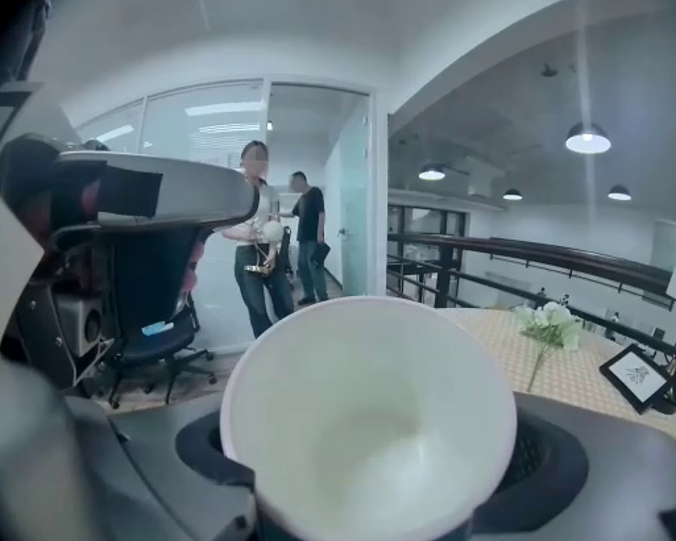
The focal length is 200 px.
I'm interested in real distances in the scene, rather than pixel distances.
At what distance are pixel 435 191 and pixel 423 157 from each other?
2.873 ft

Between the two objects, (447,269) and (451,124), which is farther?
(451,124)

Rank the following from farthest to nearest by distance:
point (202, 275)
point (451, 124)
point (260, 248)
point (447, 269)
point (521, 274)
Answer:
point (521, 274) → point (451, 124) → point (202, 275) → point (260, 248) → point (447, 269)

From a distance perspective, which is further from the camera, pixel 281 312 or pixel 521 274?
pixel 521 274

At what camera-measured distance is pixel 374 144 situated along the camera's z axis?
5.219 feet

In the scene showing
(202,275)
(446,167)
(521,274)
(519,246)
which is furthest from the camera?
(521,274)

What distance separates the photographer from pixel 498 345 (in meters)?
0.348

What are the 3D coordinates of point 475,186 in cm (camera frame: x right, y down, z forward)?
(285.3, -190.9, 351.7)

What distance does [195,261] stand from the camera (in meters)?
0.122

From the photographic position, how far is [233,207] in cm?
9.5

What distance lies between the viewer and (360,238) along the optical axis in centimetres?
195.5

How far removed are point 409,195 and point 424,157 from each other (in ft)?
3.278

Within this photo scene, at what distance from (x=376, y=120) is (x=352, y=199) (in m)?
0.812

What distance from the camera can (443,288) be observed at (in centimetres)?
121.3

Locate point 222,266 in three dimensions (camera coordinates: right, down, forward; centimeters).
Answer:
(-95.6, -4.6, 157.3)

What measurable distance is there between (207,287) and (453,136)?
187.03 inches

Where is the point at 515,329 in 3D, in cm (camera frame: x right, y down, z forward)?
(48.5, 15.6, 39.6)

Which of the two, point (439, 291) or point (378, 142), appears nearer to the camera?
point (439, 291)

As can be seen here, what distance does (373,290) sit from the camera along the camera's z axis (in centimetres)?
185.3

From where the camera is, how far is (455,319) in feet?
1.655

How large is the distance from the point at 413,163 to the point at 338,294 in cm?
343.3

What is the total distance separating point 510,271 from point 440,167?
152.44 inches

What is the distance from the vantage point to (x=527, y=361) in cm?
27.4
